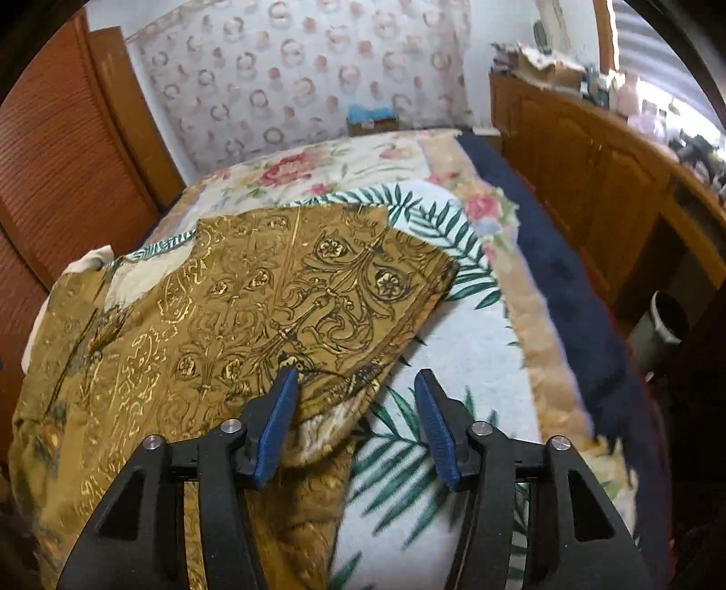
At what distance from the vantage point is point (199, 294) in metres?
0.203

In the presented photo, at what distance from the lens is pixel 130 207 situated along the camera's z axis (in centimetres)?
92.4

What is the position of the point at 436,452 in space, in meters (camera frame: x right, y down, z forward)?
(0.026, 0.049, 0.079)

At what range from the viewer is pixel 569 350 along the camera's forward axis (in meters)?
0.352

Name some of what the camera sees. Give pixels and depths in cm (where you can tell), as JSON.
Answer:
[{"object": "bin", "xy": [666, 317]}, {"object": "palm-print sheet", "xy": [454, 317], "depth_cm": 15.2}, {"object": "navy blanket", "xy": [566, 281], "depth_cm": 43.8}, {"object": "wooden cabinet", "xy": [612, 191]}]

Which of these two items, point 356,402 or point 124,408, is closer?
point 356,402

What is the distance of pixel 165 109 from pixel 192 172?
61.6 cm

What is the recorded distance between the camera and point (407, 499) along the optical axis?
0.099m

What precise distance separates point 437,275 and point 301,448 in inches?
4.44

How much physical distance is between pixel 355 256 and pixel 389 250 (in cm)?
2.4

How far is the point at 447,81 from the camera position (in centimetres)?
132.7

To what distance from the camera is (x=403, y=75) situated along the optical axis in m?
1.340

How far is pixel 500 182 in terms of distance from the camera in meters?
0.706

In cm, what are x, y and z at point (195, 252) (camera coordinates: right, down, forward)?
(-16.0, -4.9, 24.8)

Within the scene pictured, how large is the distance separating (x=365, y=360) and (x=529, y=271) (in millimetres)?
489

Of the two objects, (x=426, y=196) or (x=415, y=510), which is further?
(x=426, y=196)

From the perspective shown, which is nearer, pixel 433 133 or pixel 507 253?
pixel 507 253

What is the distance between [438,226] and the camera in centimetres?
20.3
